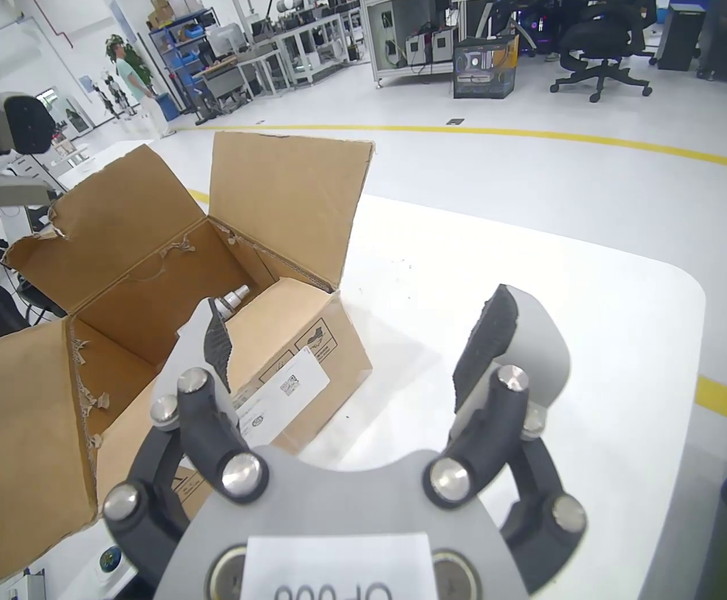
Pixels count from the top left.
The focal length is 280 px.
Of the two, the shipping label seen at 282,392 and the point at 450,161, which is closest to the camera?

shipping label seen at 282,392

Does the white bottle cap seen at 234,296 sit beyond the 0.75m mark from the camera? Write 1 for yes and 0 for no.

0

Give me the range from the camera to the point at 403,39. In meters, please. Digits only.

2.82

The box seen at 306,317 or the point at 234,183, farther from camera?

point at 234,183

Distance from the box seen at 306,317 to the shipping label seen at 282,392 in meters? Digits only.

0.07

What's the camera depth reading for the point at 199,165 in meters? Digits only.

3.02

